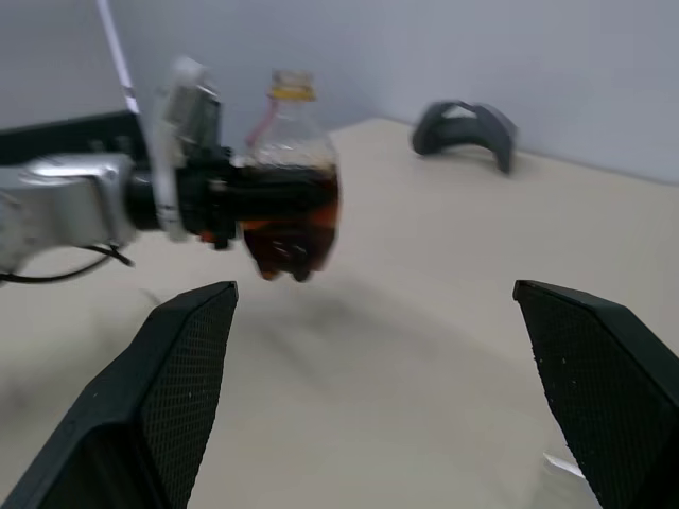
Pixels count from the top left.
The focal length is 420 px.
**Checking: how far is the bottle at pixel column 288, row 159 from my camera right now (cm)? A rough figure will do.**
28

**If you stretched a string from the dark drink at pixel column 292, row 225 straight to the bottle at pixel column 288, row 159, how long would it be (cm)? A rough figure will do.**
4

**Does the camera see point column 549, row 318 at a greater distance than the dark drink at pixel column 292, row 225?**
no

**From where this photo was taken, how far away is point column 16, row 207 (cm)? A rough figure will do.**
25

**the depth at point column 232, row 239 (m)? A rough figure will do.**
0.29

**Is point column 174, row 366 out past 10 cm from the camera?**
no

